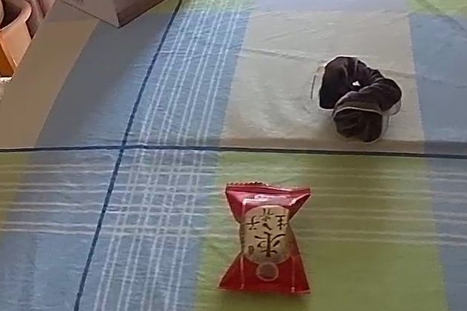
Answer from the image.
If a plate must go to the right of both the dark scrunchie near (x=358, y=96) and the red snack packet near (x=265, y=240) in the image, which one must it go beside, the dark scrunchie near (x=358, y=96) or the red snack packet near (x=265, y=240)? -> the dark scrunchie
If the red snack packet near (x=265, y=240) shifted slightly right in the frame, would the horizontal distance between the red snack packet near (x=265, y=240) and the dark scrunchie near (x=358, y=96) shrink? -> yes
